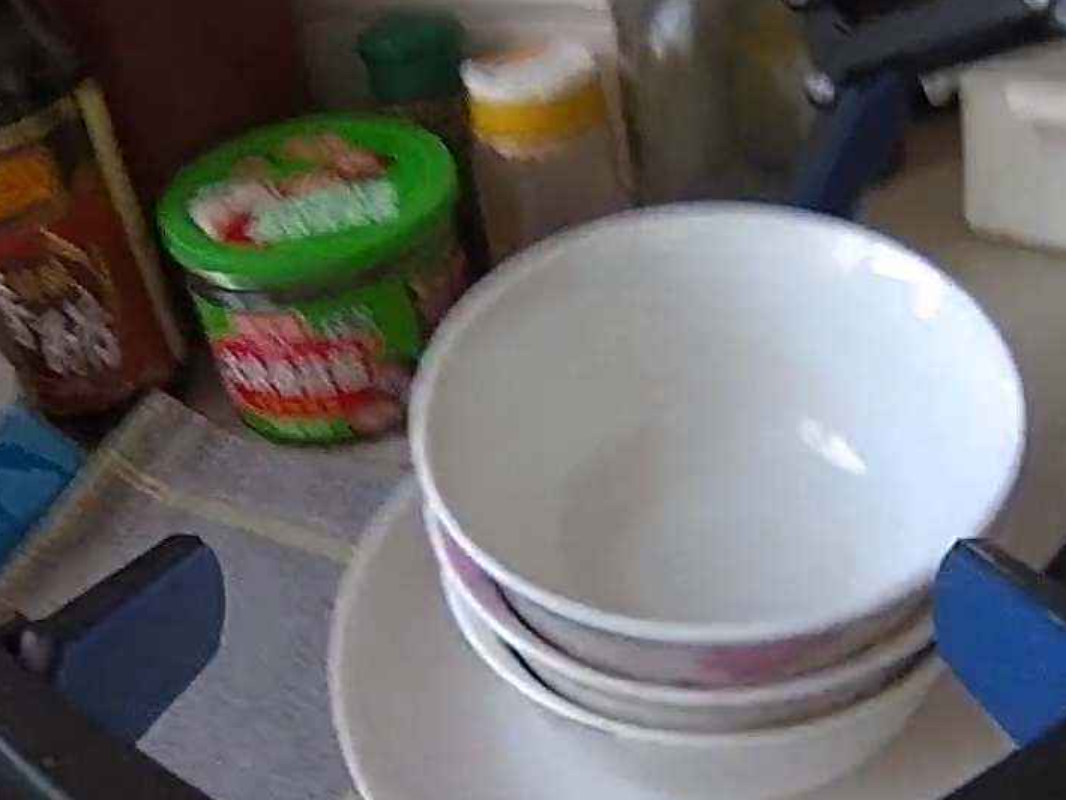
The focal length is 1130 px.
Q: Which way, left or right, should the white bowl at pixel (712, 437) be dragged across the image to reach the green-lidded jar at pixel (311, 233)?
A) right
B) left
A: B) left
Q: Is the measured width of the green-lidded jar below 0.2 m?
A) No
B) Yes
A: B) Yes
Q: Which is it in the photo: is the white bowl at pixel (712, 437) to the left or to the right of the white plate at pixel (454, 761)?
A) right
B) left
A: A) right
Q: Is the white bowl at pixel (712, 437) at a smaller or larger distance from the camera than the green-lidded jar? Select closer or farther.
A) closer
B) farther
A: A) closer
